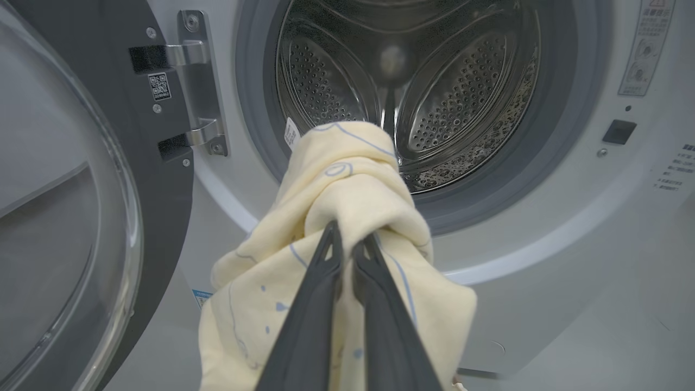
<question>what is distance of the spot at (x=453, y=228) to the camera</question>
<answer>roughly 0.296 m</answer>
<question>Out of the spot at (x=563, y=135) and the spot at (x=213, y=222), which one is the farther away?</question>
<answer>the spot at (x=213, y=222)</answer>
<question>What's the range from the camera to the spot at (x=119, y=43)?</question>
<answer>roughly 0.172 m</answer>
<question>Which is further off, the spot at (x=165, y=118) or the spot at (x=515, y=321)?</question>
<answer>the spot at (x=515, y=321)</answer>
